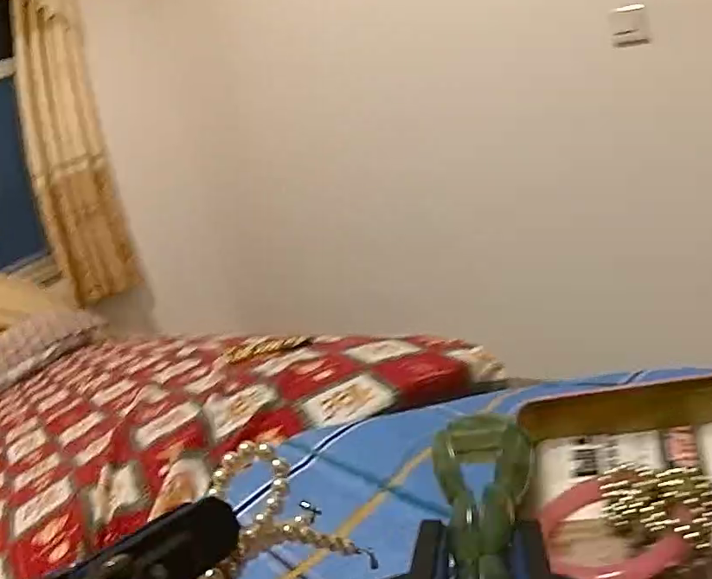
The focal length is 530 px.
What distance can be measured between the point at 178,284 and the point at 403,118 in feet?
4.413

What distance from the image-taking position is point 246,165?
80.73 inches

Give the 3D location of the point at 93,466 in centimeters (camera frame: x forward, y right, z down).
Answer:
(48.6, -28.4, 16.4)

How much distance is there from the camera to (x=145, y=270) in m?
2.280

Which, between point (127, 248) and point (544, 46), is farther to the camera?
point (127, 248)

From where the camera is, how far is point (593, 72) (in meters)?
1.094

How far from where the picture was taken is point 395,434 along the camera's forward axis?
13.73 inches

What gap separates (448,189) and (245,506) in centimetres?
127.2

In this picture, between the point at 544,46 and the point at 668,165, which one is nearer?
the point at 668,165

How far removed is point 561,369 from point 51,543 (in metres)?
1.340

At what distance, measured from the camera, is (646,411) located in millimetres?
246

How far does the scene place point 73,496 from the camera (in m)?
0.425

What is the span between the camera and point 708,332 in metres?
1.073

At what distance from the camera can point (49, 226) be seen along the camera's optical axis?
1.927 m

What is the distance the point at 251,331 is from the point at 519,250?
4.619 feet

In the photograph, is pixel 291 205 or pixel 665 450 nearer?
pixel 665 450

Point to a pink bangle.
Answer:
(575,523)

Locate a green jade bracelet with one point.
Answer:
(480, 505)

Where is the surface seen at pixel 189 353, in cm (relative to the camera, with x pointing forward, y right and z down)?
(93.2, -30.6, 10.3)
